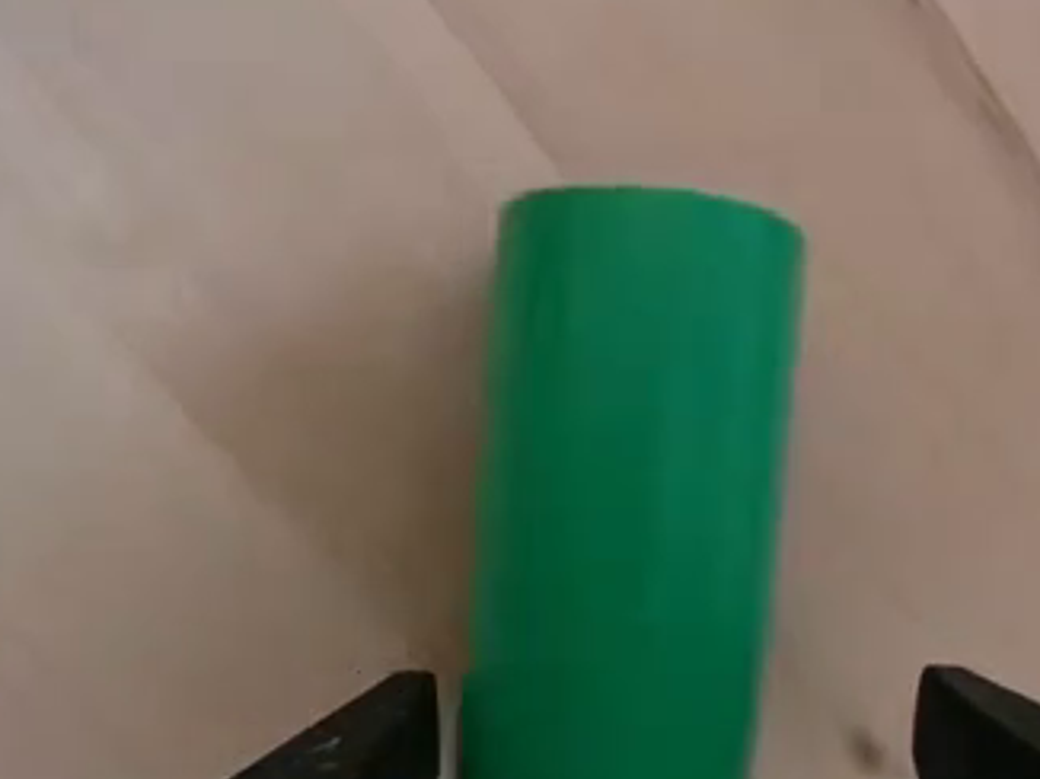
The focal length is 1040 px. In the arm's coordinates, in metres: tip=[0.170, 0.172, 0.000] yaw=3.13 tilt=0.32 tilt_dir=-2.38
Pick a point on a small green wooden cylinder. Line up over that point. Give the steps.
Small green wooden cylinder: pixel (630, 534)
Where the gripper would land: (668, 723)
Gap right in the picture ~ -0.009 m
Gap up in the picture ~ 0.022 m
Picture right, in the arm's axes = (cos(yaw), sin(yaw)) = (cos(3.13), sin(3.13)) = (-1.000, 0.012)
Picture up, in the arm's axes = (-sin(yaw), cos(yaw)) = (-0.012, -1.000)
Move = gap right * picture right + gap up * picture up = -0.009 * (-1.000, 0.012) + 0.022 * (-0.012, -1.000) = (0.009, -0.022) m
Target = tip + move = (0.170, 0.172) + (0.009, -0.022) = (0.179, 0.150) m
Distance to move = sqrt(0.009**2 + (-0.022)**2) = 0.024 m
Already lined up (within 0.02 m)? 0.024 >= 0.02, so no
